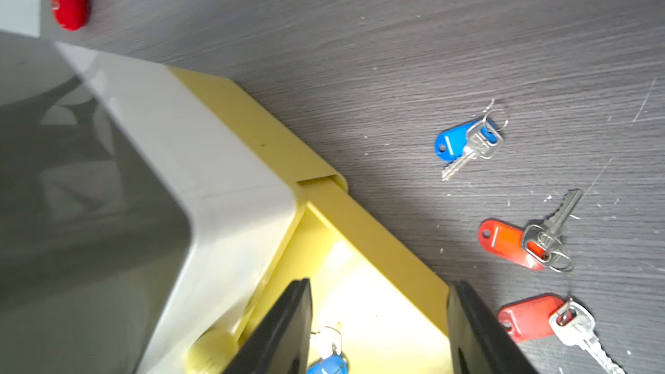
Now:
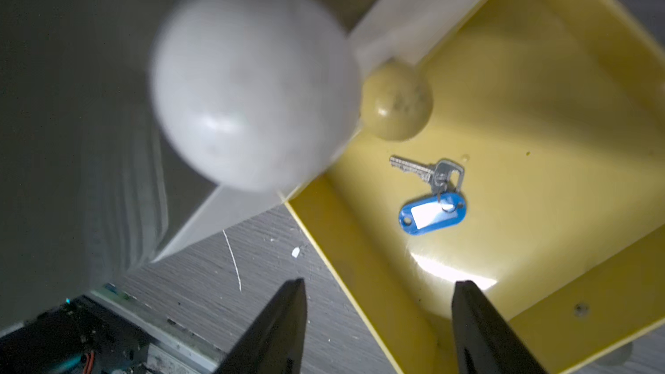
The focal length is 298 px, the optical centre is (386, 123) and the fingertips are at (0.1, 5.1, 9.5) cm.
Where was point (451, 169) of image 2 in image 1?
[332, 335]
